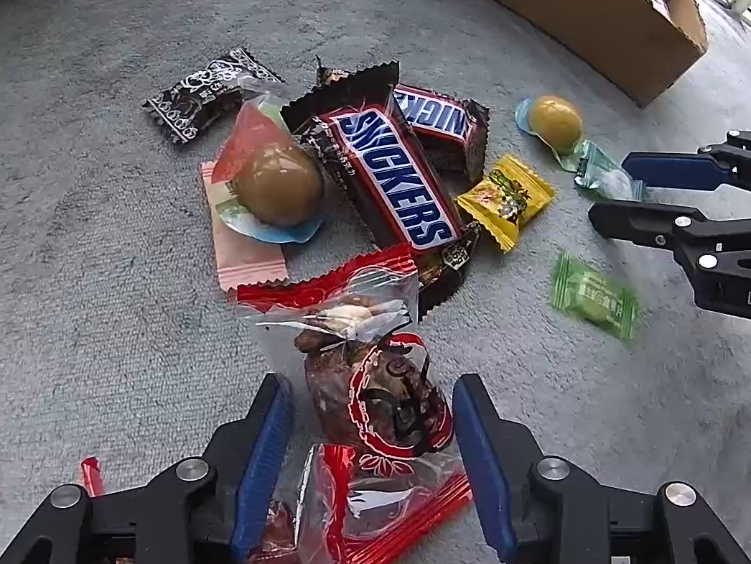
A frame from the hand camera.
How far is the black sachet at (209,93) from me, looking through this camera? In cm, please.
14.5 cm

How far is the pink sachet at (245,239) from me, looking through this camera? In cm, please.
13.6 cm

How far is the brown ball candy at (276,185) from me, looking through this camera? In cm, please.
12.9 cm

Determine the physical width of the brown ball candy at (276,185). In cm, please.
2.9 cm

